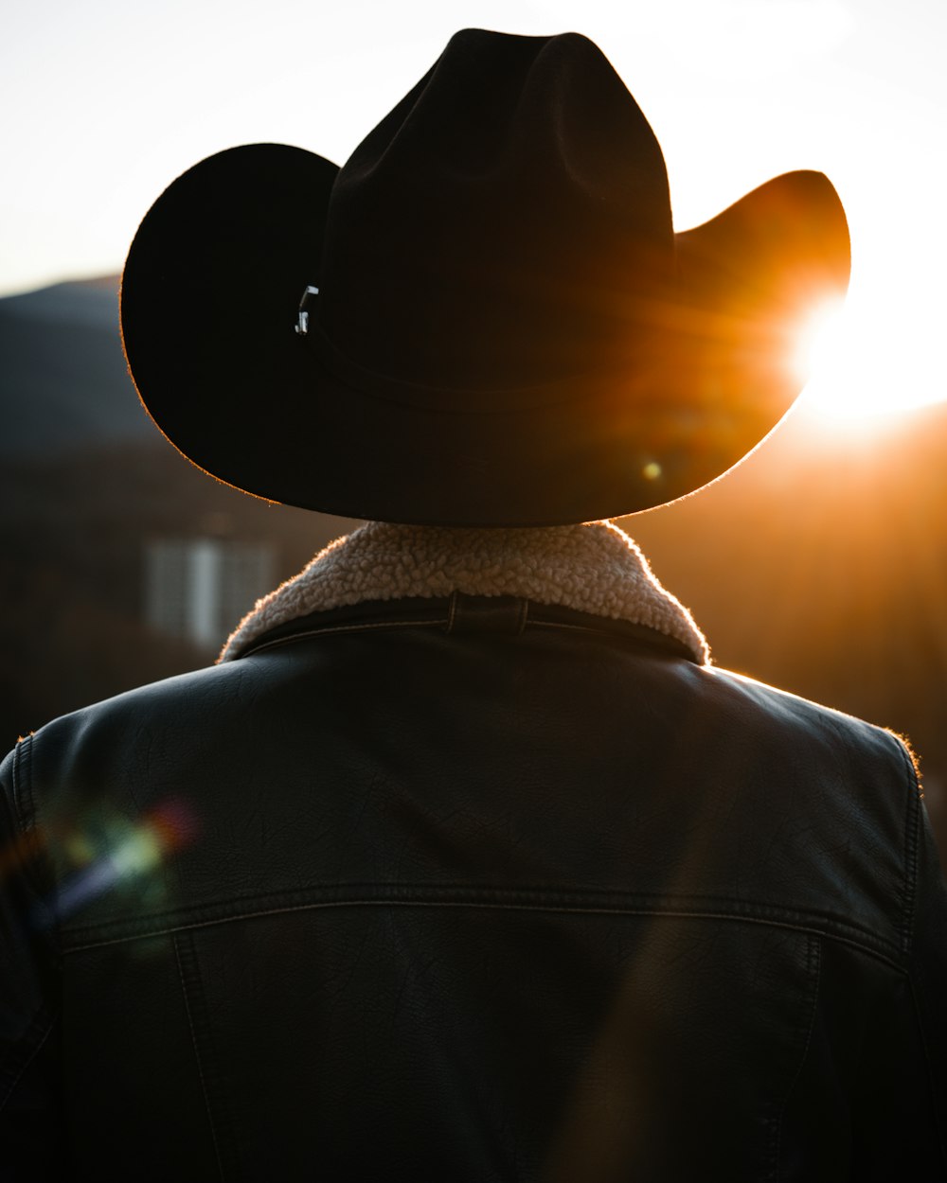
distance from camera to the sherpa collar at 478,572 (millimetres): 718
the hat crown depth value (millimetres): 738
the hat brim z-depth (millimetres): 721
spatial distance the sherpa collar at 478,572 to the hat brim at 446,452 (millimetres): 55
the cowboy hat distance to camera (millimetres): 737
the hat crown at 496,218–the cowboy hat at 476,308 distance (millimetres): 42
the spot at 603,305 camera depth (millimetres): 736
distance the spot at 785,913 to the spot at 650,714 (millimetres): 103
